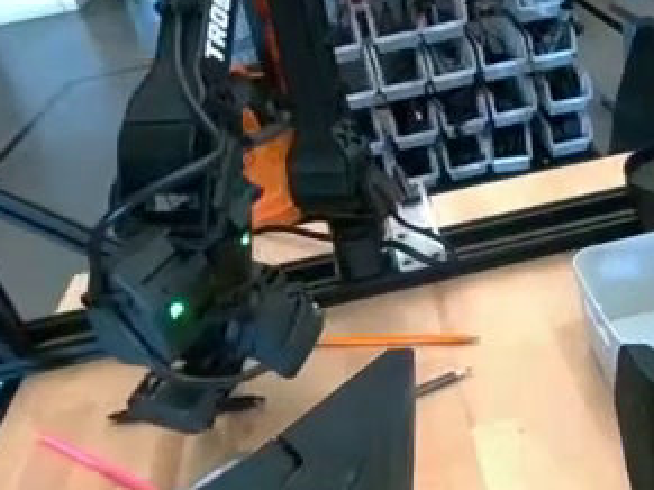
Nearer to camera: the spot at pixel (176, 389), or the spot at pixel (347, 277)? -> The spot at pixel (176, 389).
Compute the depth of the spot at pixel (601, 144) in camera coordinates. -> Roughly 237 cm.
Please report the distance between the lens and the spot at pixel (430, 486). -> Roughly 52 cm.
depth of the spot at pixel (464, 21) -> Roughly 224 cm.
